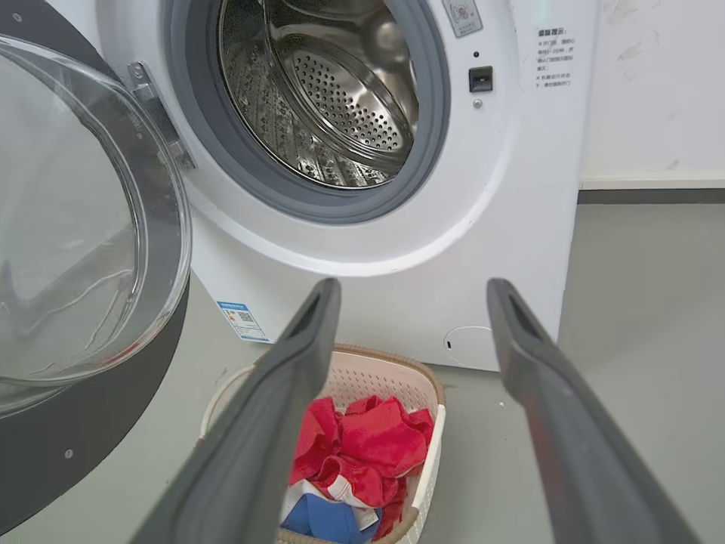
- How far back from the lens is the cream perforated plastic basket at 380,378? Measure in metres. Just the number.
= 0.568
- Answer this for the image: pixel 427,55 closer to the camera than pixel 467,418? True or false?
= true
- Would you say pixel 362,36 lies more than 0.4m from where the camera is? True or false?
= true
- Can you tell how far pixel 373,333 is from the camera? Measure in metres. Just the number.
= 0.640
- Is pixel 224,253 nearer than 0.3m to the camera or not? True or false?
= false
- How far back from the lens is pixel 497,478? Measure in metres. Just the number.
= 0.514
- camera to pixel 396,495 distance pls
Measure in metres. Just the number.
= 0.461
